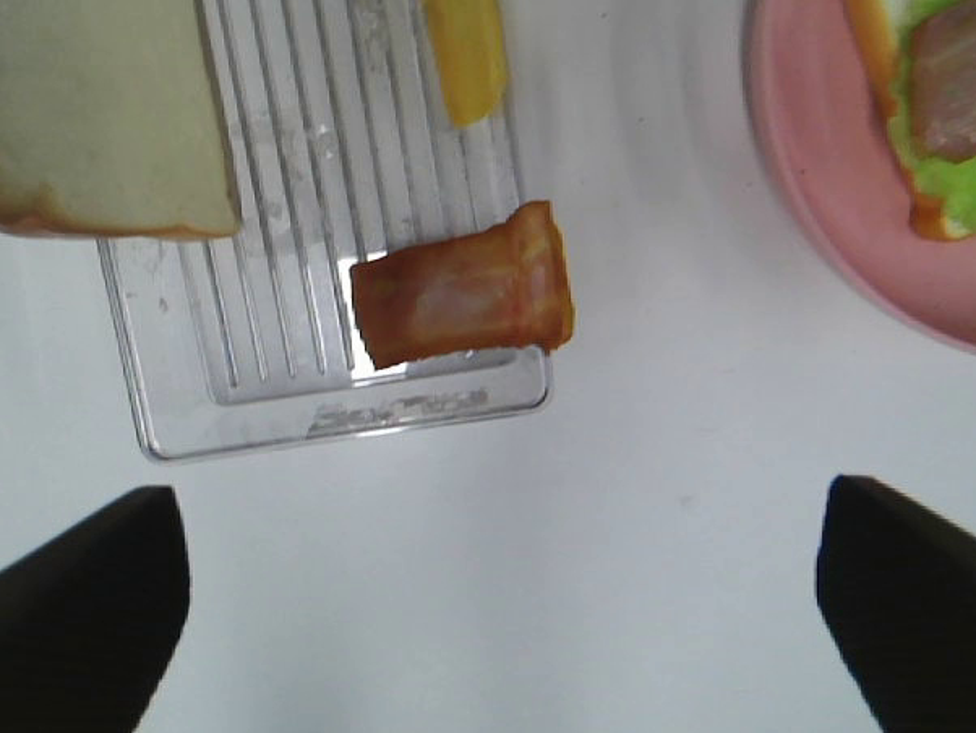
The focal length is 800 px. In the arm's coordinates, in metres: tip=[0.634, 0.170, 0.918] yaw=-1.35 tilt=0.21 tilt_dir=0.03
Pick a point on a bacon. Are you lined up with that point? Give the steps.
Bacon: pixel (490, 289)
Where the gripper would land: (474, 338)
Gap right in the picture ~ 0.005 m
Gap up in the picture ~ 0.018 m
Picture right, in the arm's axes = (cos(yaw), sin(yaw)) = (cos(-1.35), sin(-1.35)) = (0.219, -0.976)
Picture up, in the arm's axes = (-sin(yaw), cos(yaw)) = (0.976, 0.219)
Move = gap right * picture right + gap up * picture up = 0.005 * (0.219, -0.976) + 0.018 * (0.976, 0.219) = (0.019, -0.001) m
Goal = tip + move = (0.634, 0.170) + (0.019, -0.001) = (0.653, 0.169) m
Length of the move = sqrt(0.019**2 + (-0.001)**2) = 0.019 m
Lined up (within 0.02 m)? 0.019 < 0.02, so yes
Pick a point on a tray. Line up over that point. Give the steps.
Tray: pixel (244, 355)
Where the gripper would land: (474, 338)
Gap right in the picture ~ -0.086 m
Gap up in the picture ~ -0.009 m
Picture right, in the arm's axes = (cos(yaw), sin(yaw)) = (cos(-1.35), sin(-1.35)) = (0.219, -0.976)
Picture up, in the arm's axes = (-sin(yaw), cos(yaw)) = (0.976, 0.219)
Move = gap right * picture right + gap up * picture up = -0.086 * (0.219, -0.976) + (-0.009) * (0.976, 0.219) = (-0.028, 0.082) m
Goal = tip + move = (0.634, 0.170) + (-0.028, 0.082) = (0.606, 0.252) m
Length of the move = sqrt((-0.028)**2 + 0.082**2) = 0.087 m
Lined up already (within 0.02 m)? 0.087 >= 0.02, so no
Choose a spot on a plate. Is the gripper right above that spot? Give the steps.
Plate: pixel (957, 291)
Where the gripper would land: (474, 338)
Gap right in the picture ~ 0.181 m
Gap up in the picture ~ 0.020 m
Picture right, in the arm's axes = (cos(yaw), sin(yaw)) = (cos(-1.35), sin(-1.35)) = (0.219, -0.976)
Picture up, in the arm's axes = (-sin(yaw), cos(yaw)) = (0.976, 0.219)
Move = gap right * picture right + gap up * picture up = 0.181 * (0.219, -0.976) + 0.020 * (0.976, 0.219) = (0.059, -0.172) m
Goal = tip + move = (0.634, 0.170) + (0.059, -0.172) = (0.693, -0.002) m
Length of the move = sqrt(0.059**2 + (-0.172)**2) = 0.182 m
Lined up (within 0.02 m)? 0.182 >= 0.02, so no
